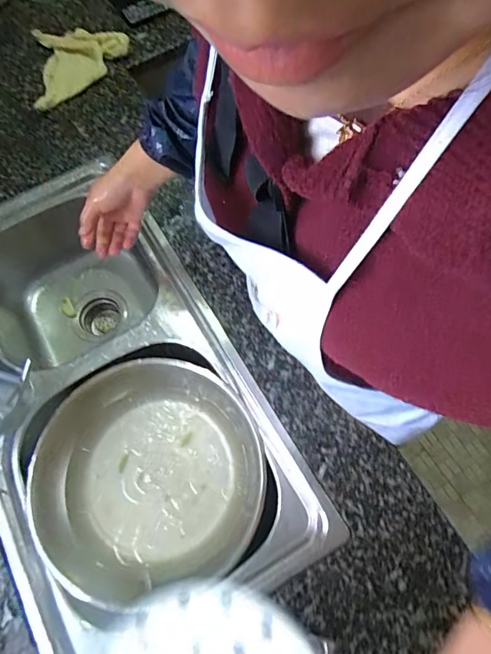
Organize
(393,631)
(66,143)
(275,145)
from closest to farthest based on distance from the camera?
(275,145), (393,631), (66,143)

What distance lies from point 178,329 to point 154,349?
0.150 ft

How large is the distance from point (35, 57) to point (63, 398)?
0.665 meters

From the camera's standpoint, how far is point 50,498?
59.5 cm

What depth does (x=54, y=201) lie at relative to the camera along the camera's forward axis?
74.3cm

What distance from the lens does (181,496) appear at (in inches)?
24.78

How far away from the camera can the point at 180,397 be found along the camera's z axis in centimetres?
67.8

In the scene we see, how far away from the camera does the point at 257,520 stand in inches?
21.89

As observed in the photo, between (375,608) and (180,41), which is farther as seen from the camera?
(180,41)

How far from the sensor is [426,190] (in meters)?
0.169

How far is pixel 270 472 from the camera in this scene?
0.576 meters

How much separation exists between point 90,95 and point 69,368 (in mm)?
501

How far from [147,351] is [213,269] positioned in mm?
156

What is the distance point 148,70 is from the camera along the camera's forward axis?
82.8 cm

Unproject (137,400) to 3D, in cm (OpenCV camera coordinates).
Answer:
(-16.5, 11.3, 67.7)

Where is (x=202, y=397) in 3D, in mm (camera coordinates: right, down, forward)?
(-66, 107, 673)

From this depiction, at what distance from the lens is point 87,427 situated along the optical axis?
25.26 inches

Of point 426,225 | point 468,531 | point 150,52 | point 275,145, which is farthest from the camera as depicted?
point 150,52

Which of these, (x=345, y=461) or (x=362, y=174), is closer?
(x=362, y=174)

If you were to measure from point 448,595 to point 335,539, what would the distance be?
0.133m

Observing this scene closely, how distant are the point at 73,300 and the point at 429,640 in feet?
2.457

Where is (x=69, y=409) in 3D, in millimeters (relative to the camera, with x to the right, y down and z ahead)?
(-247, 116, 624)
